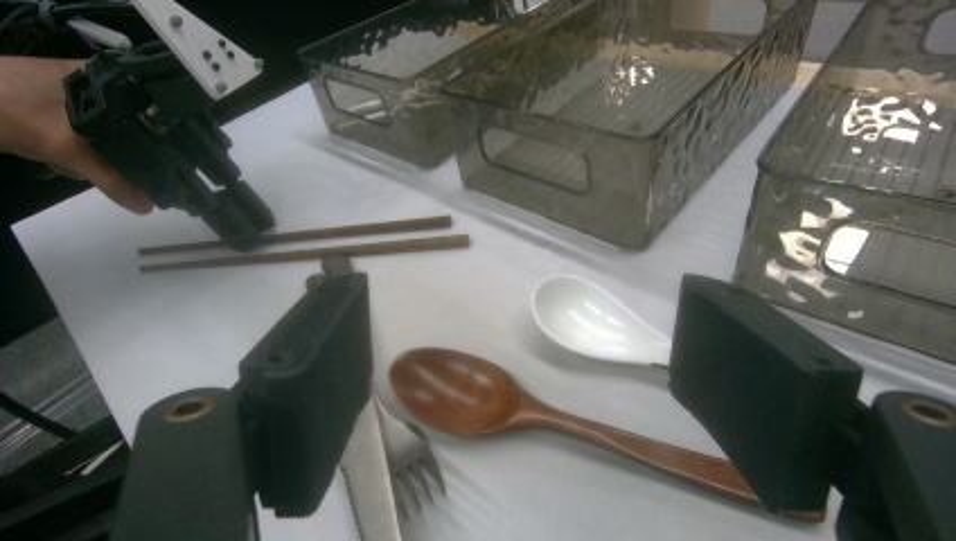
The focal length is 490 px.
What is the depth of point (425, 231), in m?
0.343
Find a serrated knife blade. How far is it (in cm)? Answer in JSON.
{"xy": [368, 474], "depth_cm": 20.1}
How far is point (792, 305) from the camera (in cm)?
23.9
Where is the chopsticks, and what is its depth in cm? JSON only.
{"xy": [343, 249], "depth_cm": 33.8}
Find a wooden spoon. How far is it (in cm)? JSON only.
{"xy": [474, 395], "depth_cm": 22.0}
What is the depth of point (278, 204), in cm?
39.9
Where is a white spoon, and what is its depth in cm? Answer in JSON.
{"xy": [591, 323], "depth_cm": 24.6}
